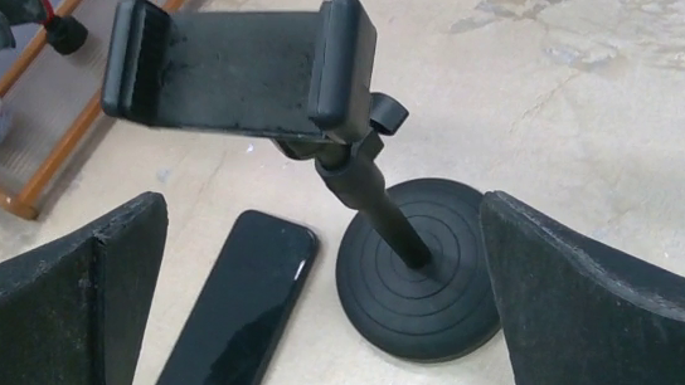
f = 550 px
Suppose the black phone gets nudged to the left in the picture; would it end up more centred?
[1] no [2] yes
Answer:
1
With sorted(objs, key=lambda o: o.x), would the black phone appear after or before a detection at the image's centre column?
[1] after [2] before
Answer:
2
